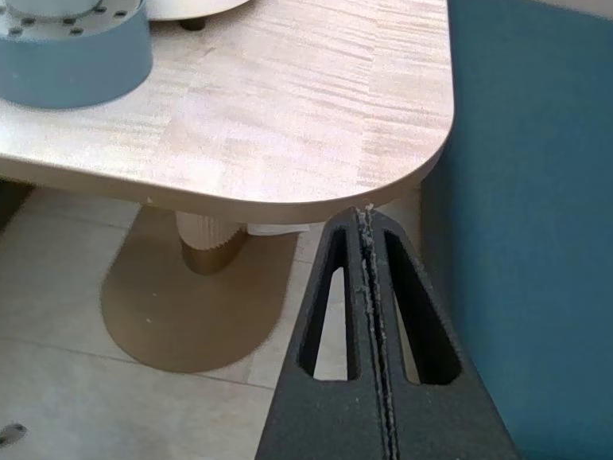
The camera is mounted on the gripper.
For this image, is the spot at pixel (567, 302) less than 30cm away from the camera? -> No.
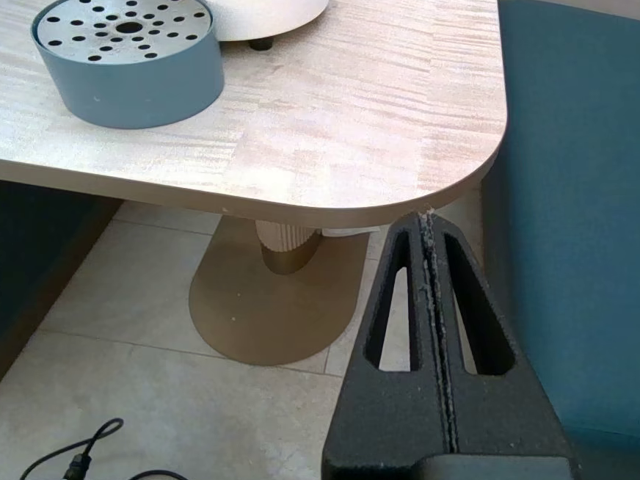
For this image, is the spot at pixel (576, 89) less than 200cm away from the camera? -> Yes.
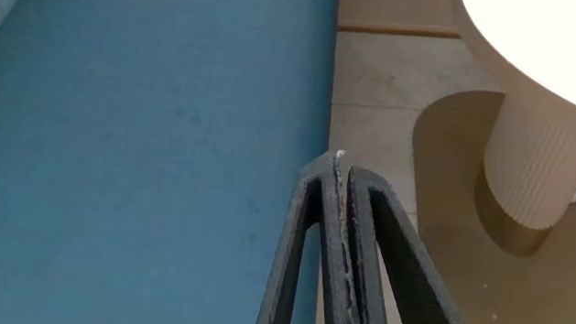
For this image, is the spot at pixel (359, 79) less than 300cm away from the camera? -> Yes.
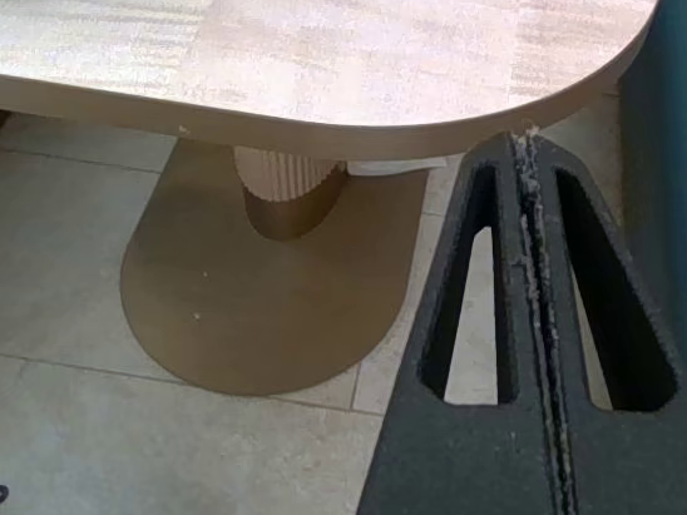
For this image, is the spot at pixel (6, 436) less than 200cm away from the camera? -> Yes.
